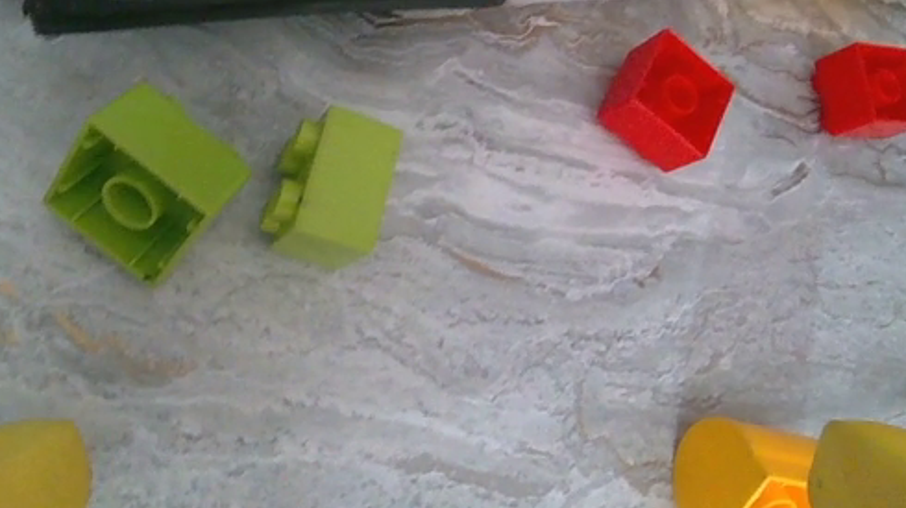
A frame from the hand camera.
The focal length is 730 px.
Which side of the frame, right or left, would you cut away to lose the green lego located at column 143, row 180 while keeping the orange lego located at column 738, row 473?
left
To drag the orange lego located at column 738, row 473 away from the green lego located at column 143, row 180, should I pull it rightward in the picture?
yes
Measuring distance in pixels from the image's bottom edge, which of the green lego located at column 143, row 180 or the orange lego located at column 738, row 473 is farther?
the green lego
